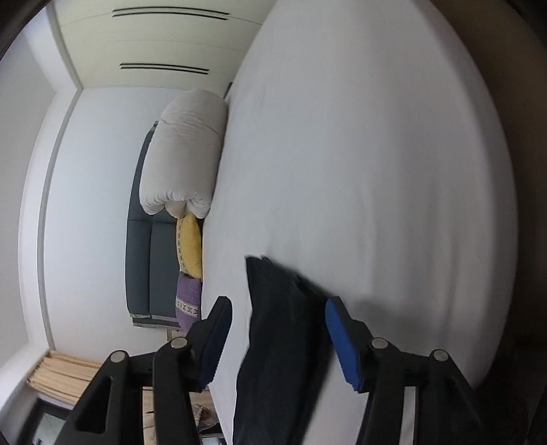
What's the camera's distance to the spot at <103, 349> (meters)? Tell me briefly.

Approximately 1.49 m.

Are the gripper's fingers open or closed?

Open

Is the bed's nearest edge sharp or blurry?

Somewhat blurry

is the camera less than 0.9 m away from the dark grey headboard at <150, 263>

no

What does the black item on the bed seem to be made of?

It seems to be made of soft fabric.

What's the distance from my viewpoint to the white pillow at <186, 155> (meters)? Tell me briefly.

Depth: 0.91 m.

